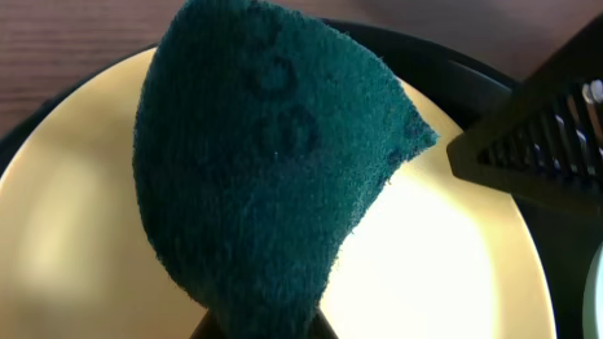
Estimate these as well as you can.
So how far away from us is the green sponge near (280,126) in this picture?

7cm.

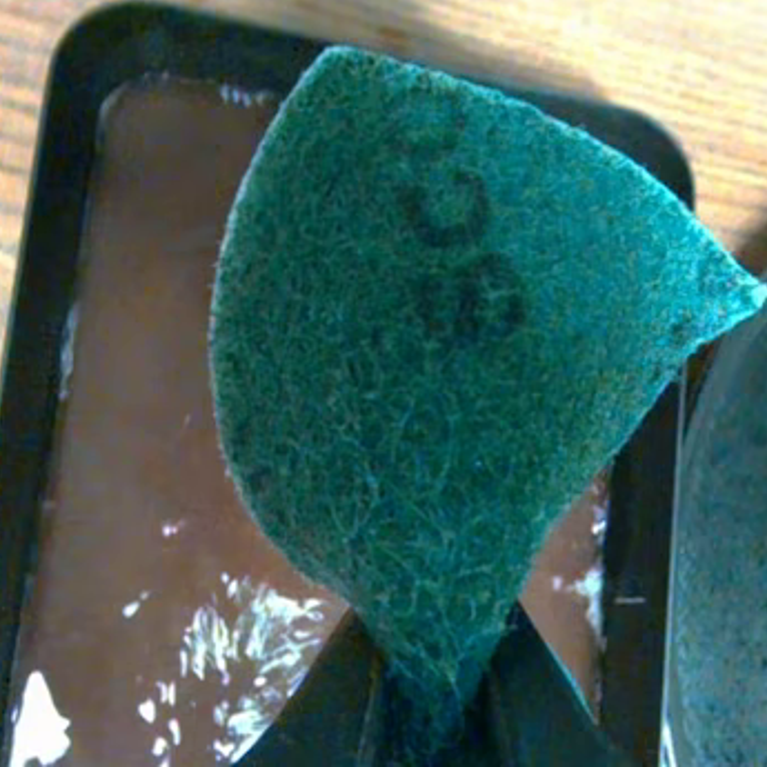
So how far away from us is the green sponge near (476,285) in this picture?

8cm.

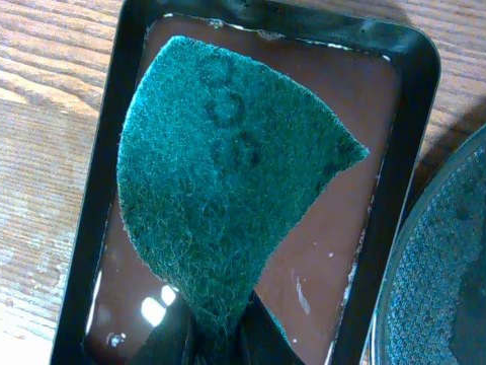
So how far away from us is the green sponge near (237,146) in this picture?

7cm.

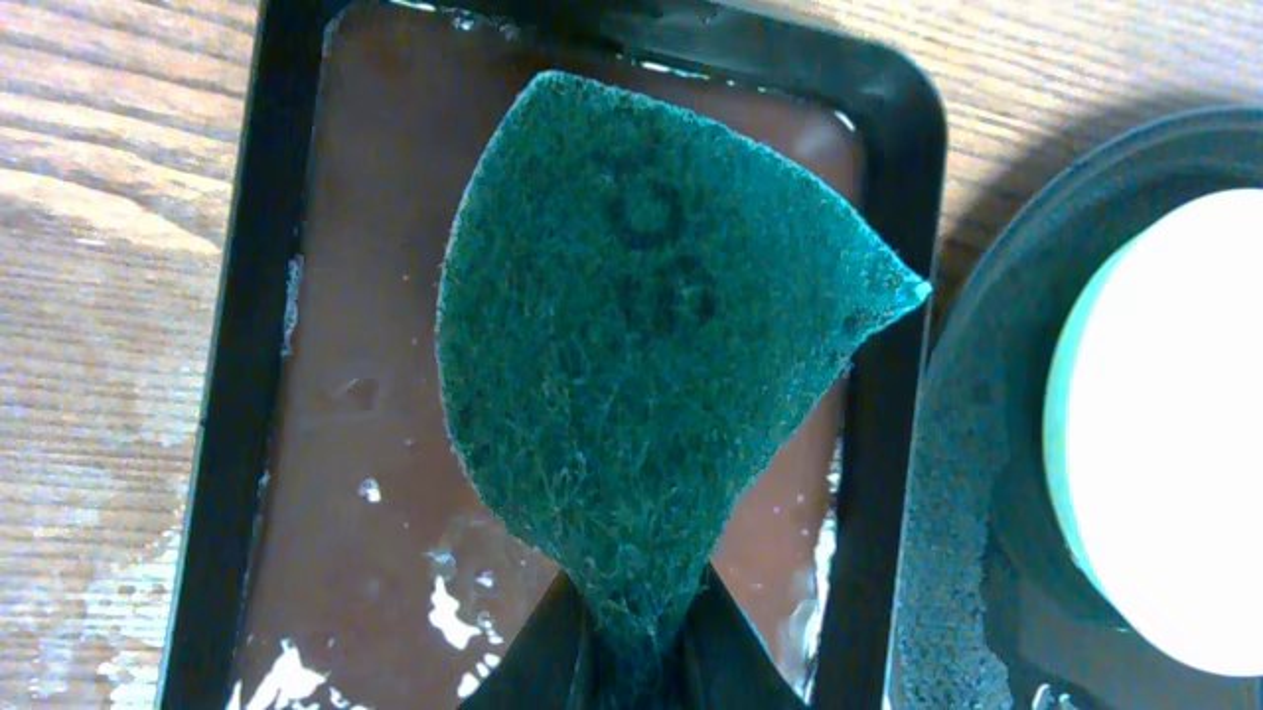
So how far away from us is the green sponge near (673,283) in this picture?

8cm.

